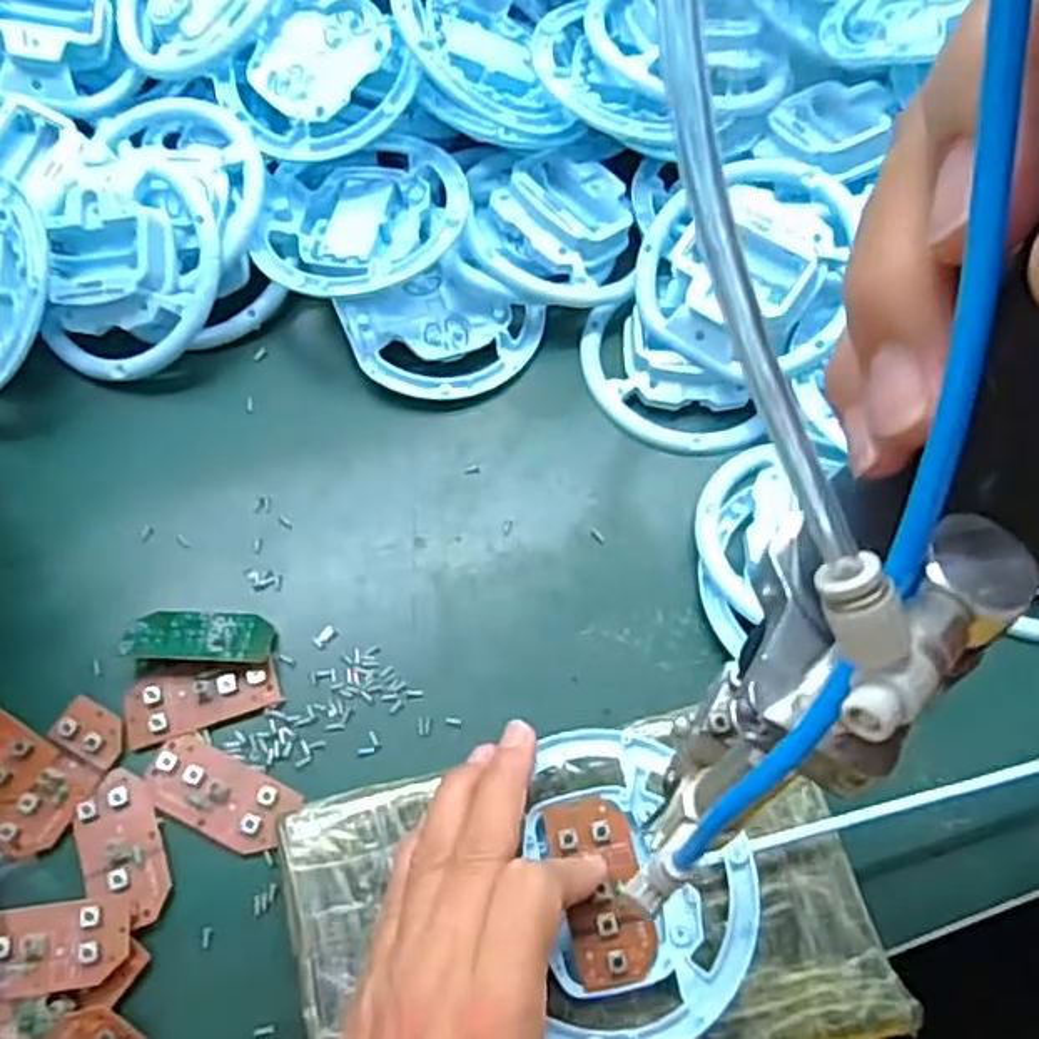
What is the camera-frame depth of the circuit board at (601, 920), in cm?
32.1
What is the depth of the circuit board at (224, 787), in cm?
36.5
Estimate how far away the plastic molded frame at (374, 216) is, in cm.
45.0
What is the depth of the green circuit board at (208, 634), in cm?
39.1
